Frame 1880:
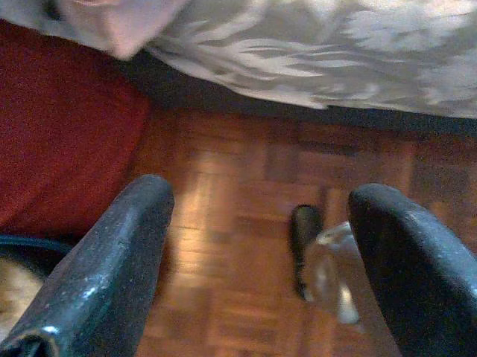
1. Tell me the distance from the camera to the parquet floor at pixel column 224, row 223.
Somewhere near 678 mm.
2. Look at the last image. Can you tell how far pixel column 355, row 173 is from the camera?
Somewhere near 663 mm.
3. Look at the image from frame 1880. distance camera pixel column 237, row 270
Roughly 676 mm.
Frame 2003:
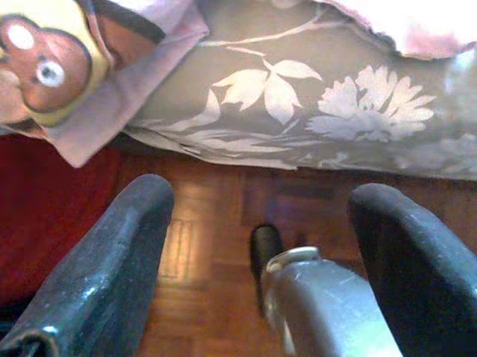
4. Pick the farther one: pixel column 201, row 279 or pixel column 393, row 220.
Pixel column 201, row 279, I'd say.
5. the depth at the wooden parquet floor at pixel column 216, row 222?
Close to 668 mm.
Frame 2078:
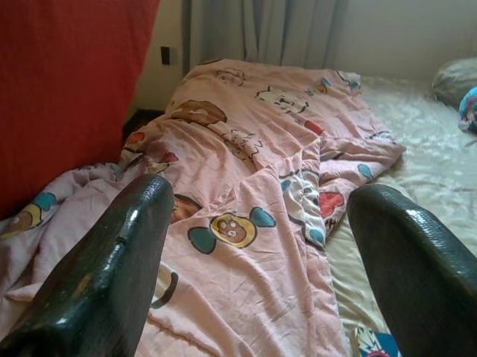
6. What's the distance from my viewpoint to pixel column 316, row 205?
The camera is 575 mm from pixel column 316, row 205.
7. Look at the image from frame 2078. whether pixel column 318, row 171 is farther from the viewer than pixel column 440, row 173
No.
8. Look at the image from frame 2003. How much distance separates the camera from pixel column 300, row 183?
Depth: 656 mm.
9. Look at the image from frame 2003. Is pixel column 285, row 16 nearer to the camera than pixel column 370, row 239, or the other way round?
Pixel column 370, row 239 is closest.
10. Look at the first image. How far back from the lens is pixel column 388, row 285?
76 mm.
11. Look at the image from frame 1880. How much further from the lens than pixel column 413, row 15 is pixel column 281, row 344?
by 400 mm
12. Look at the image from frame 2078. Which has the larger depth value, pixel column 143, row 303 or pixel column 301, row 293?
Pixel column 301, row 293 is further.
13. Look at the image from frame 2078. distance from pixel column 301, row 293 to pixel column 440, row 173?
I'd say 608 mm.
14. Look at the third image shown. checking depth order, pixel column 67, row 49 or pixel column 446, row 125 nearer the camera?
Pixel column 67, row 49 is the nearer one.
